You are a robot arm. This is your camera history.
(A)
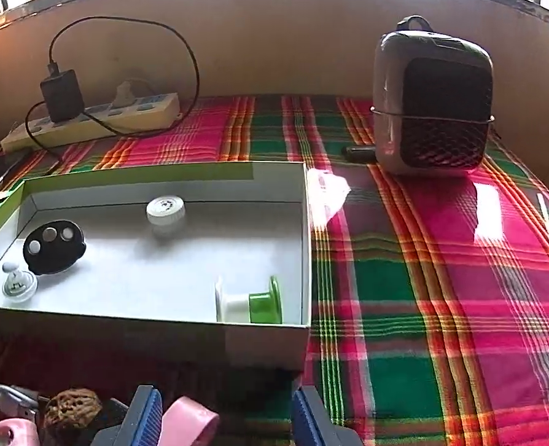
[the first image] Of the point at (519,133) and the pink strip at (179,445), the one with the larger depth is the point at (519,133).
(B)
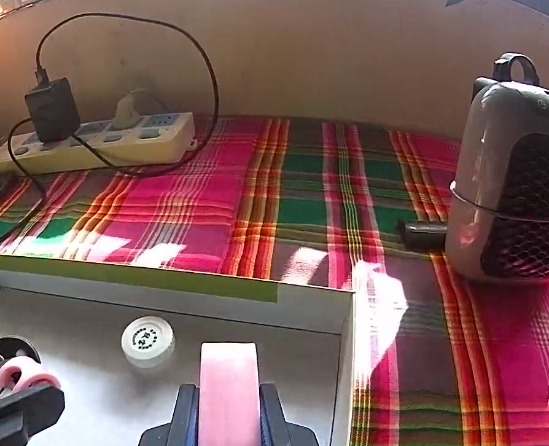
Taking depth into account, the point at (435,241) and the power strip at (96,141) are 12.8 inches apart.
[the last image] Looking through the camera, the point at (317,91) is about 16.6 inches away.
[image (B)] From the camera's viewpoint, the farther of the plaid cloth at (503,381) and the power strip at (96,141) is the power strip.
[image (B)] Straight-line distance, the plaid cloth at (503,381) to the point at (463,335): 1.5 inches.
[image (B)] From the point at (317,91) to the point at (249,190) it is 7.2 inches.
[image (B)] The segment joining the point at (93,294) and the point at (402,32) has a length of 15.4 inches.
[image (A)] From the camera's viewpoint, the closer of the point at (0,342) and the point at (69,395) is the point at (69,395).
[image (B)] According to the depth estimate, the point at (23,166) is 13.9 inches from the camera.
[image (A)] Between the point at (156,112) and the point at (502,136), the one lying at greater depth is the point at (502,136).
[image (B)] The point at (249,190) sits 12.3 inches from the camera.
